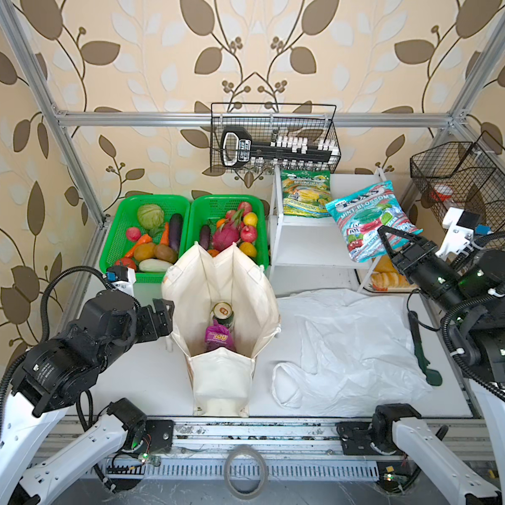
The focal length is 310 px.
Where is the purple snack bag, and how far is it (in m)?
(216, 336), 0.783 m
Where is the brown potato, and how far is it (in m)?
(163, 253), 1.035 m
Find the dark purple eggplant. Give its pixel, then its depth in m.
(176, 221), 1.163 m
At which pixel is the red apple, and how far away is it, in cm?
(248, 233), 108.4 cm
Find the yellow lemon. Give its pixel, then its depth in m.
(250, 219), 1.114 m
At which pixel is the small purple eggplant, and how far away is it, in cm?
(205, 232), 114.3 cm
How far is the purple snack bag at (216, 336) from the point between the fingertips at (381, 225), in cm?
45.9
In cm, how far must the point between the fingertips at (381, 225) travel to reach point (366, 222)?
2.7
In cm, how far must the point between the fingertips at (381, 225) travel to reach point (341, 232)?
7.7
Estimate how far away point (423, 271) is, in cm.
49.9
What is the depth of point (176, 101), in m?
0.908
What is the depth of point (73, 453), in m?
0.551
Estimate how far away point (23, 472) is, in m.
0.409
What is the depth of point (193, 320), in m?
0.871
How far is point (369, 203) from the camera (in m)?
0.614
